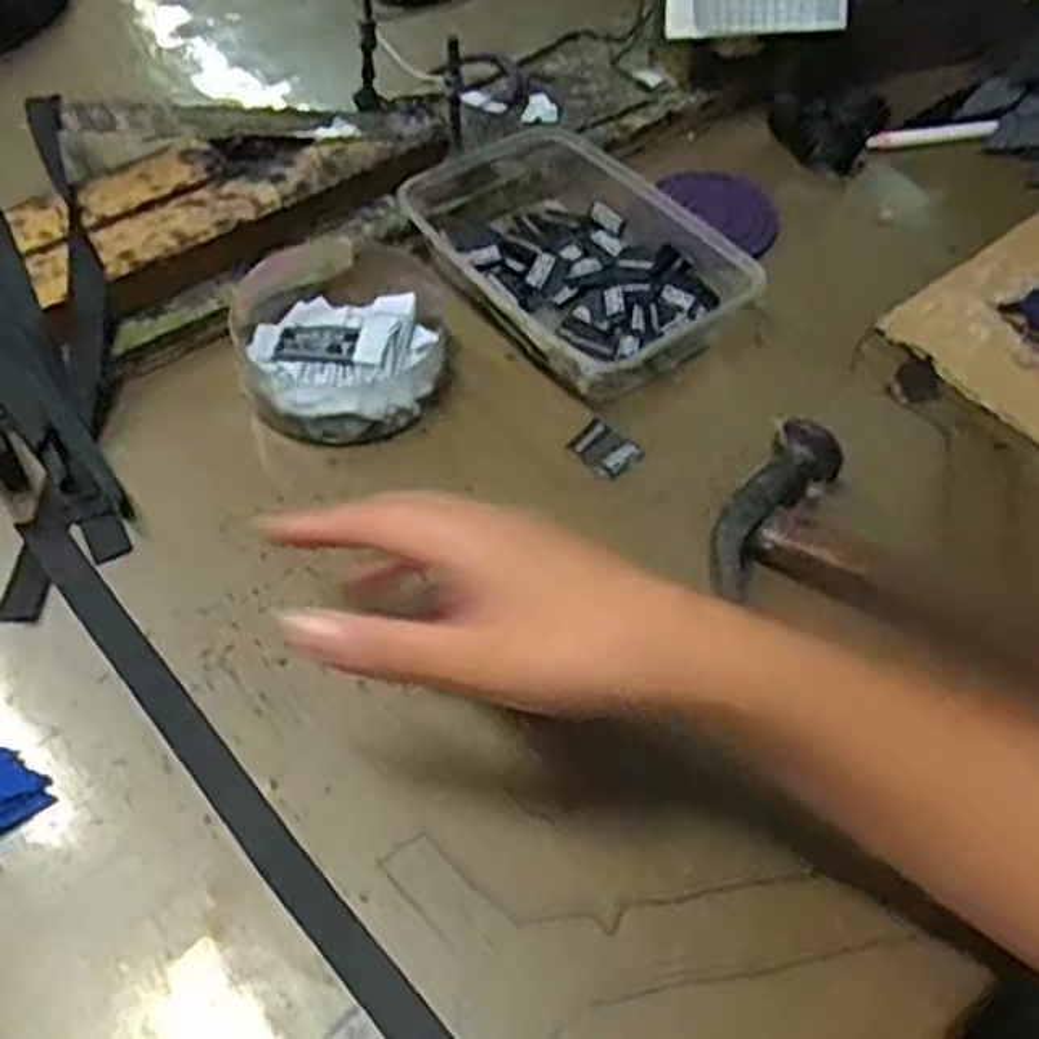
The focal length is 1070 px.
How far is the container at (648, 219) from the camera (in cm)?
56.2
